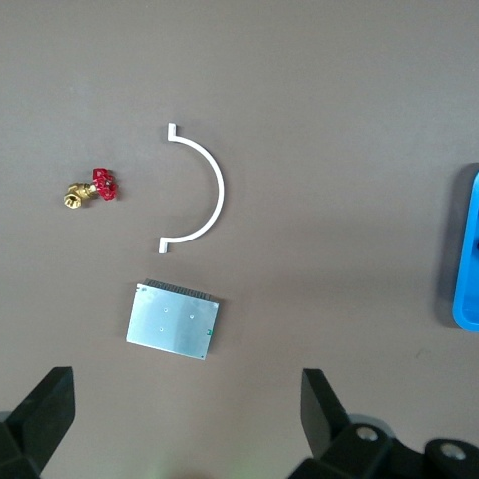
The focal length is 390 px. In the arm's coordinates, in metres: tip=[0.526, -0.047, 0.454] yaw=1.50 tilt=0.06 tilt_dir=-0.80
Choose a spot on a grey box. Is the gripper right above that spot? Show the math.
Grey box: at (172, 316)
Going straight down, the gripper lands at: (216, 245)
Offset right in the image: about -0.071 m
Offset up in the image: about -0.108 m
Image right, in the arm's axes = (cos(yaw), sin(yaw)) = (cos(1.50), sin(1.50)) = (0.071, 0.997)
Image up, in the arm's axes = (-sin(yaw), cos(yaw)) = (-0.997, 0.071)
Move = offset right * image right + offset up * image up = -0.071 * (0.071, 0.997) + (-0.108) * (-0.997, 0.071) = (0.103, -0.078) m
Target = tip + move = (0.526, -0.047) + (0.103, -0.078) = (0.629, -0.125) m
Distance to move = sqrt(0.103^2 + (-0.078)^2) = 0.129 m
Lined up (within 0.02 m)? 0.129 >= 0.02, so no
